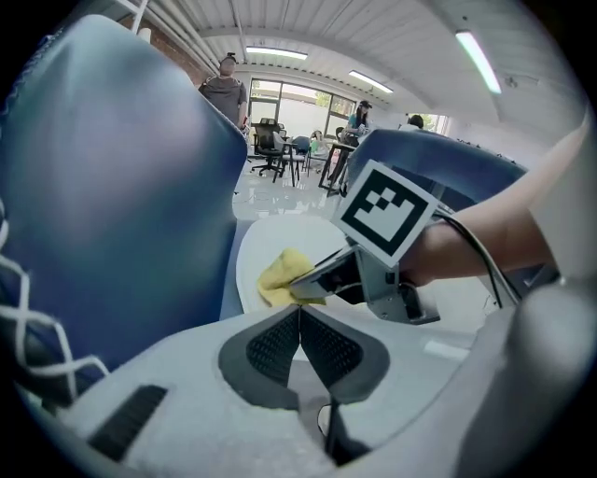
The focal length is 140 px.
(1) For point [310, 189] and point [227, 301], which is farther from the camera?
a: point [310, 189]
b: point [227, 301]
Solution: a
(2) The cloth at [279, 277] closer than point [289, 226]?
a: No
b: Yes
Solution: b
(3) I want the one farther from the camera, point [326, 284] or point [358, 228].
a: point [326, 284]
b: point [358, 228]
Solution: a
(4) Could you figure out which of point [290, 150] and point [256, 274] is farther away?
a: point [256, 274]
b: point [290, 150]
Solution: b
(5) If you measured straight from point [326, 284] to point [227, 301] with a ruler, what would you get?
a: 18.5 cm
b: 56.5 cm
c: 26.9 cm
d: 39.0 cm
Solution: a
